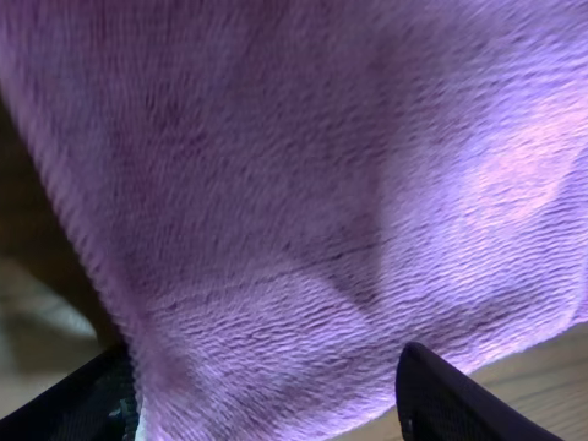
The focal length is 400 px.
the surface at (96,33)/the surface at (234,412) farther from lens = the surface at (234,412)
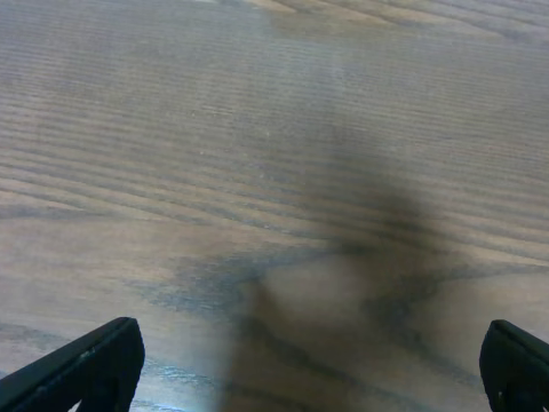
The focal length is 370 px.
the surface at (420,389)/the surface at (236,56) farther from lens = the surface at (236,56)
